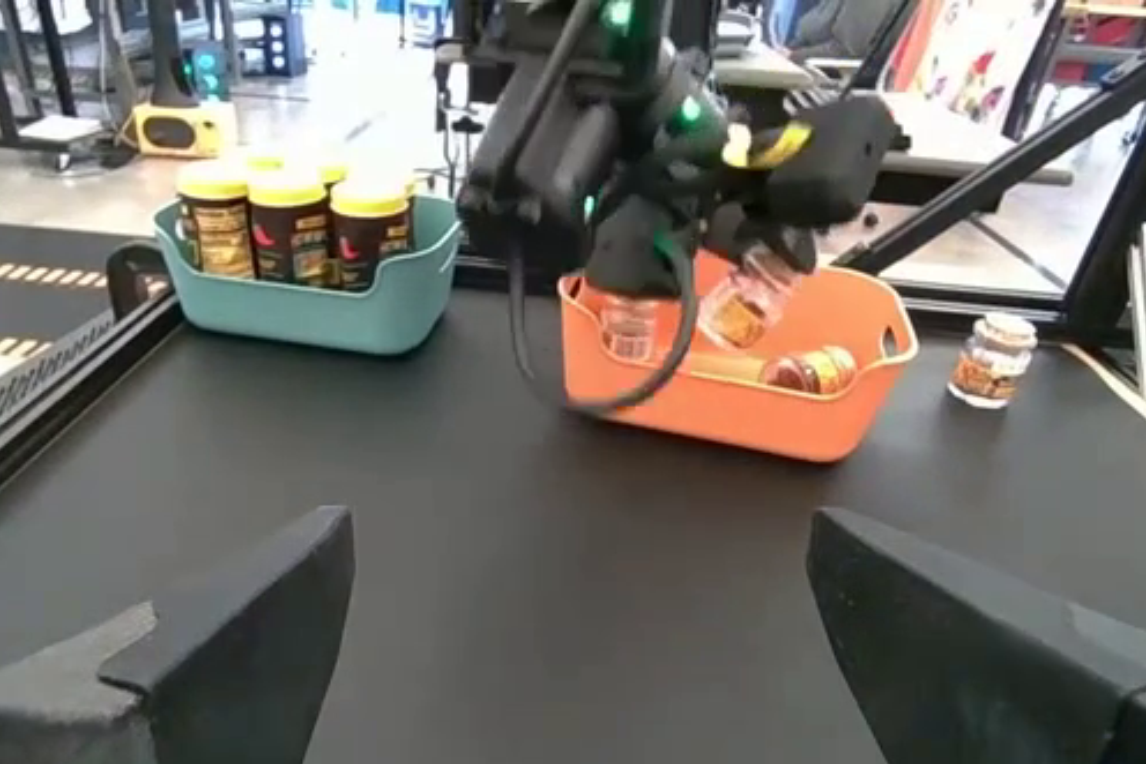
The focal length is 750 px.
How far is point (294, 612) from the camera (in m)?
0.083
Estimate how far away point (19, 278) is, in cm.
257.1
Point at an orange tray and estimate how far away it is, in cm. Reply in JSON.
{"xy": [715, 405], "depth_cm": 44.1}
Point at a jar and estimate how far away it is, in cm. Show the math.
Position in the image: (996, 354)
Edges: (971, 405), (1015, 316)
Apparent size = √((1015 − 971)² + (405 − 316)²) = 99 px
True size ≈ 6.6 cm
Distance = focal length × true size ÷ apparent size = 750 × 6.6 ÷ 99 = 50.0 cm
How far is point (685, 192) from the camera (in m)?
0.363
